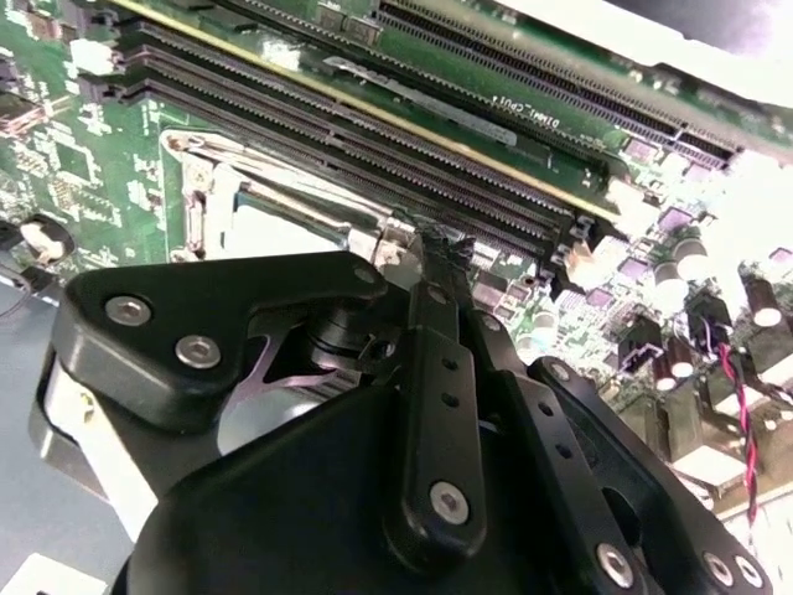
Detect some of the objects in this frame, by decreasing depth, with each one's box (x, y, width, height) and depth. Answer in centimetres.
green computer motherboard: [0, 0, 793, 409], 16.5 cm
green RAM module: [114, 0, 515, 219], 11.2 cm

